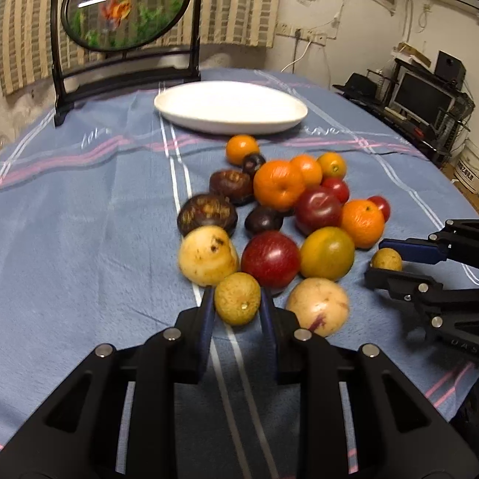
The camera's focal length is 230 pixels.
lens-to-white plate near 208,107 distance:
36 cm
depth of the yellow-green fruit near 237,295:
11 cm
